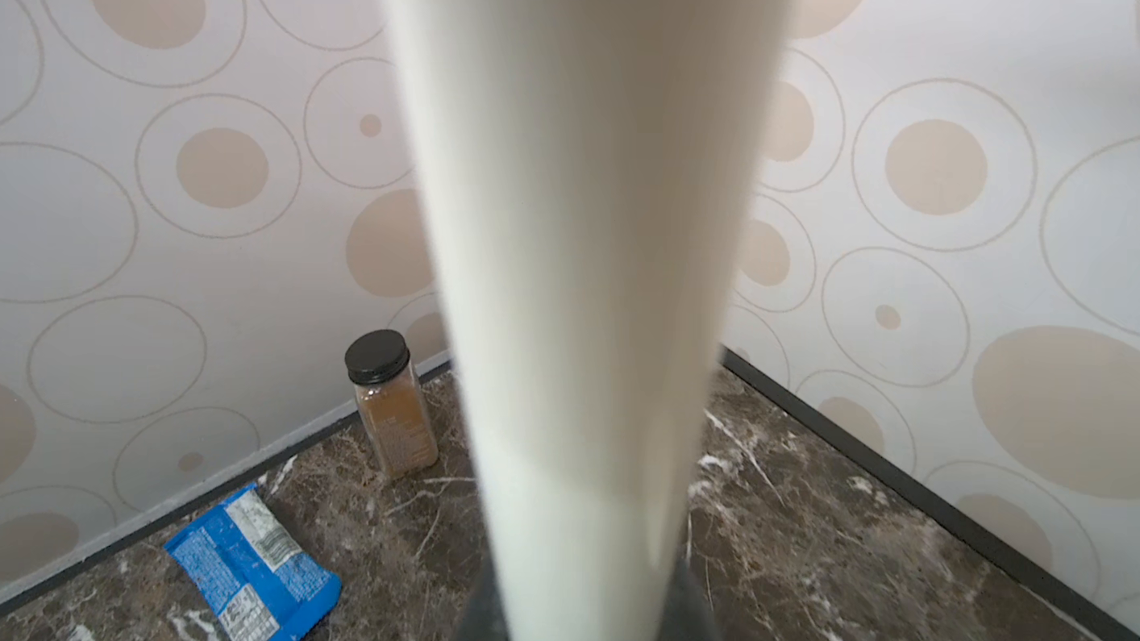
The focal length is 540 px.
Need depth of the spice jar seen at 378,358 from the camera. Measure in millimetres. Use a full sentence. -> In camera coordinates, the spice jar seen at 378,358 has a depth of 380 mm.
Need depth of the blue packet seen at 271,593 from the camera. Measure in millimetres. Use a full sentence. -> In camera coordinates, the blue packet seen at 271,593 has a depth of 348 mm.
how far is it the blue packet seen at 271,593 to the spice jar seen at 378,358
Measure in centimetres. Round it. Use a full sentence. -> As the crow flies, the blue packet seen at 271,593 to the spice jar seen at 378,358 is 15 cm.
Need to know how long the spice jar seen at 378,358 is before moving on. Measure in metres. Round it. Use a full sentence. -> Measured along its longest side, the spice jar seen at 378,358 is about 0.11 m.
